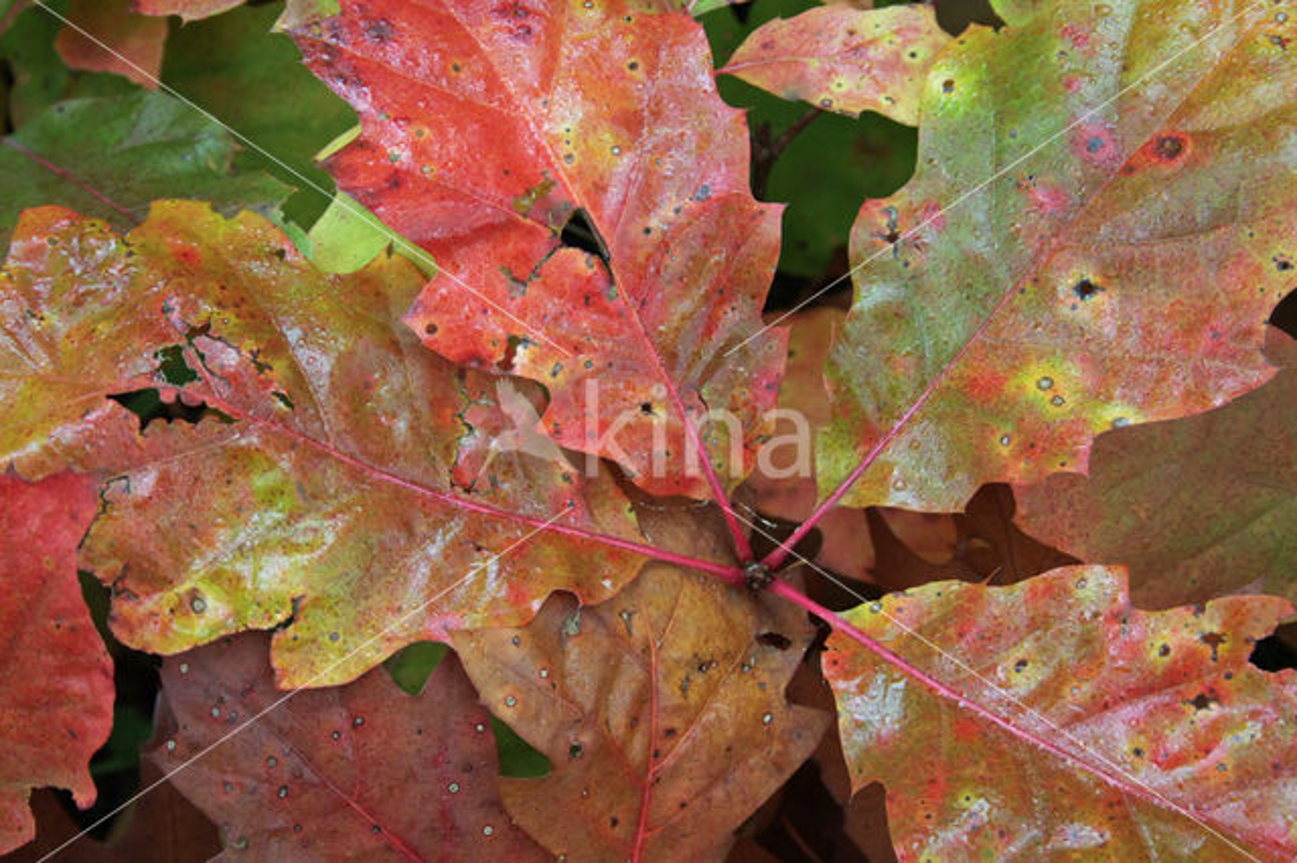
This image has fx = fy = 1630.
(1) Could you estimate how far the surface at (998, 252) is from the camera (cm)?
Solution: 26.0 centimetres
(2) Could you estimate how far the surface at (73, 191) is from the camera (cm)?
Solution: 29.9 centimetres
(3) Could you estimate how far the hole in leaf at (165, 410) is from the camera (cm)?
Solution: 28.8 centimetres
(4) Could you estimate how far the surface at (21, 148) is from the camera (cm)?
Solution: 30.6 centimetres
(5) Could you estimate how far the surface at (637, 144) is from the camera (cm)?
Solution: 25.8 centimetres
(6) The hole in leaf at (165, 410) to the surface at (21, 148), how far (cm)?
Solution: 6.2 centimetres
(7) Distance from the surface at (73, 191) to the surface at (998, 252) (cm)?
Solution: 16.7 centimetres
